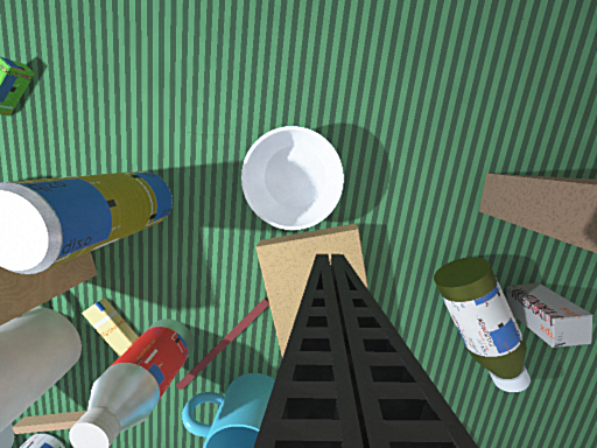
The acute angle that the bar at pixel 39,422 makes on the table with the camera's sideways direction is 11 degrees.
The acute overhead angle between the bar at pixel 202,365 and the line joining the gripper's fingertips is 48 degrees.
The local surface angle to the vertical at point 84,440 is 90 degrees.
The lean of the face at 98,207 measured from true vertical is 0 degrees.
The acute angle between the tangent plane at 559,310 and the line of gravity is 0 degrees.
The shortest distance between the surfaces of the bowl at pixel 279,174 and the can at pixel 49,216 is 8 centimeters.
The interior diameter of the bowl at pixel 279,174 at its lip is 8 centimeters.
